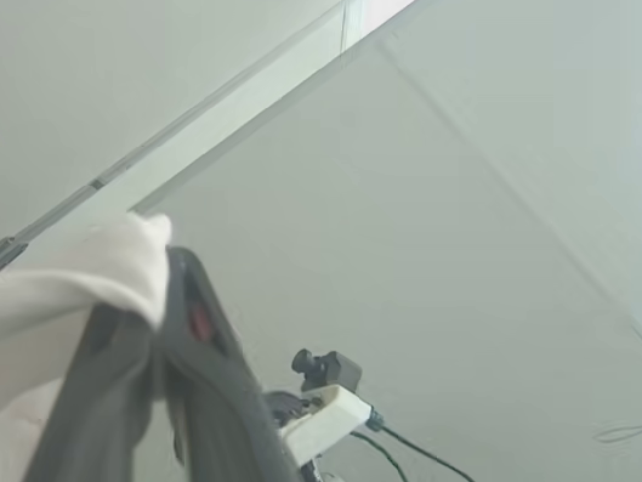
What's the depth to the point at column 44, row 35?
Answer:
Roughly 0.9m.
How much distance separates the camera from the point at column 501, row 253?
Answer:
Estimated at 1.3m.
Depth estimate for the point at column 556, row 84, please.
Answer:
That's 1.3m.
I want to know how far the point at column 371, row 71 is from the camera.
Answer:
That's 1.3m.
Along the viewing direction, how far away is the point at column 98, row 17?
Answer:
That's 0.9m.
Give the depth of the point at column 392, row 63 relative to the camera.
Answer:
Roughly 1.3m.
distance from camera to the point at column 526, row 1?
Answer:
1.4m from the camera.
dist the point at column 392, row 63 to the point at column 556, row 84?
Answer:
It comes to 0.3m.
